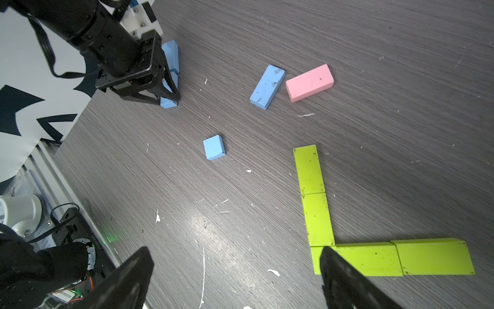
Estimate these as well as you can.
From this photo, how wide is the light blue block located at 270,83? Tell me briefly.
Best guess: 31 millimeters.
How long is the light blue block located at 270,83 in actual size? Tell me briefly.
Roughly 63 millimeters at its longest.
